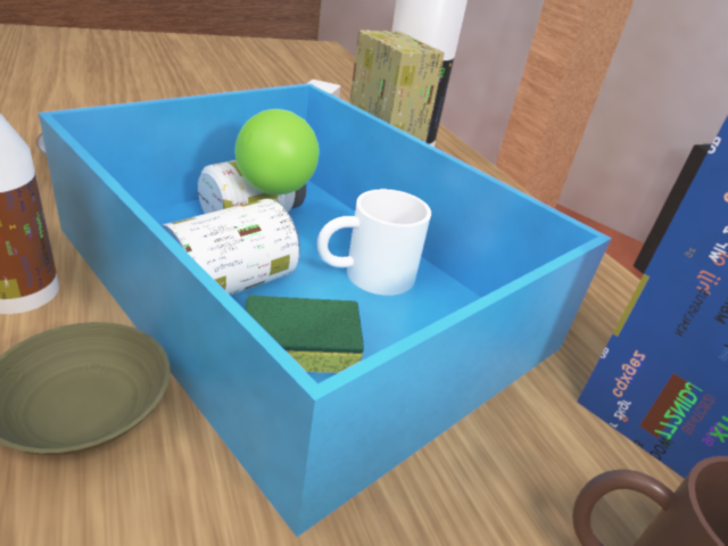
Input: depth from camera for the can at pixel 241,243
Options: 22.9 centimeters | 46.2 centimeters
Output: 46.2 centimeters
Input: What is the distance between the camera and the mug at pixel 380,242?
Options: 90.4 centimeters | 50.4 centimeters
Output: 50.4 centimeters
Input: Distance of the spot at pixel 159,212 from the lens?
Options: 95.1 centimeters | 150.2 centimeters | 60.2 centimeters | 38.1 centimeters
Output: 60.2 centimeters
